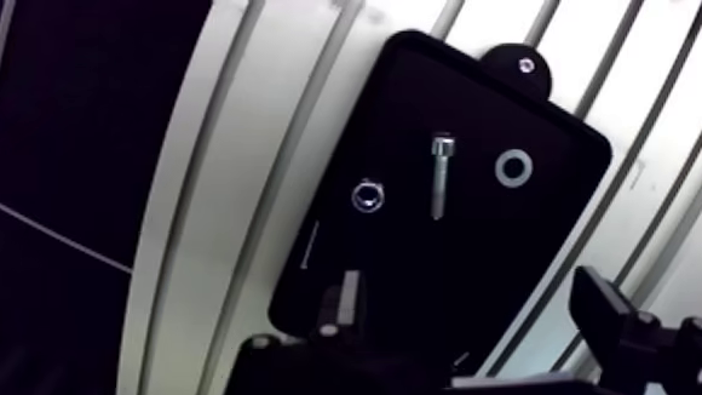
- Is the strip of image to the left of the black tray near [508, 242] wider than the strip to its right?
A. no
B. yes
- B
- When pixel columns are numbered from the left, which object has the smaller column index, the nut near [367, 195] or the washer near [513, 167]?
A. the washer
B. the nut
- B
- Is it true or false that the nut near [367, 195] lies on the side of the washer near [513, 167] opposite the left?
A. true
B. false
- B
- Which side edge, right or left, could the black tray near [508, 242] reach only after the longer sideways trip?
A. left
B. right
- A
